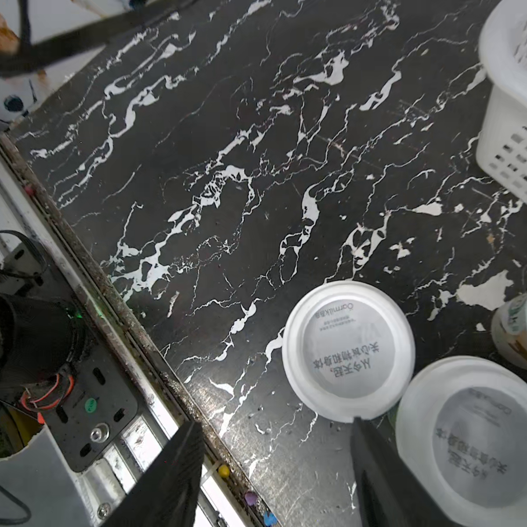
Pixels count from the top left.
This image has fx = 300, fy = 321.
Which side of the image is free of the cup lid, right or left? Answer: Left
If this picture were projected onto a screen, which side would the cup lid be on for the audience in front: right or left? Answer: Right
